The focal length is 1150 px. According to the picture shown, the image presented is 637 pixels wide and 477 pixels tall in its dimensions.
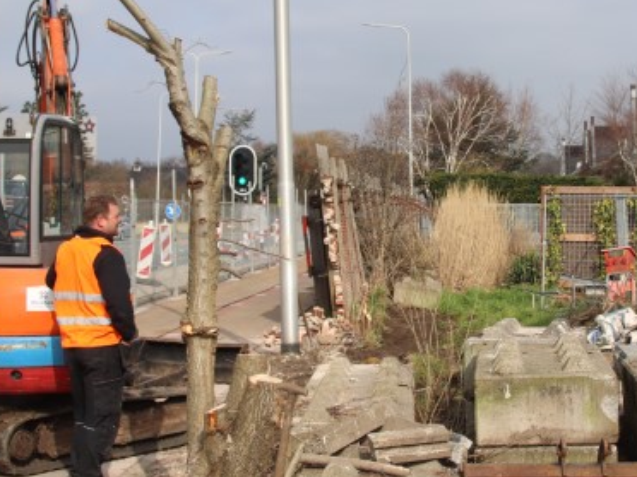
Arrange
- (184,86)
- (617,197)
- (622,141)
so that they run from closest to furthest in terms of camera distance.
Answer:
(184,86) < (617,197) < (622,141)

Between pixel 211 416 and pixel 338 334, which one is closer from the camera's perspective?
pixel 211 416

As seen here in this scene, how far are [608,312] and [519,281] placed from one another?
9402 mm

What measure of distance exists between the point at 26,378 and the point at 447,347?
3.68m

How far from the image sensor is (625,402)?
696 cm

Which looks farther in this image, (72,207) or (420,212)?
(420,212)

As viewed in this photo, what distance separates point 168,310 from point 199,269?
13.9 m

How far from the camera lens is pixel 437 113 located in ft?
186

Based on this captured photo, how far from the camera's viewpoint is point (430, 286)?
17.6 m

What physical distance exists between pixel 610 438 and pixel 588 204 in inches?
609

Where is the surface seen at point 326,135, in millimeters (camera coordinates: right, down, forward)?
(357, -4541, 50765)

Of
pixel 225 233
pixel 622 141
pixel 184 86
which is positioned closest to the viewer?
pixel 184 86

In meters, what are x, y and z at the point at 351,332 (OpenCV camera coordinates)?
(0.43, 1.18, 14.46)

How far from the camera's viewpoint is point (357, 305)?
1514cm

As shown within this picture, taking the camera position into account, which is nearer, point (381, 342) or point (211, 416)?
point (211, 416)

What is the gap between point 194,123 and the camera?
6680 millimetres

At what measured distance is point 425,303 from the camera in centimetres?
1657

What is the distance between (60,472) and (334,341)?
581 cm

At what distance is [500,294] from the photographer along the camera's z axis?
1803 cm

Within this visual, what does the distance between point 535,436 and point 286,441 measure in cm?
143

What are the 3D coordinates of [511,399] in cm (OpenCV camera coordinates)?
(109, 91, 644)

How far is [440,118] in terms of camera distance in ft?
185

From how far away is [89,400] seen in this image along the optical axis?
7.57 meters
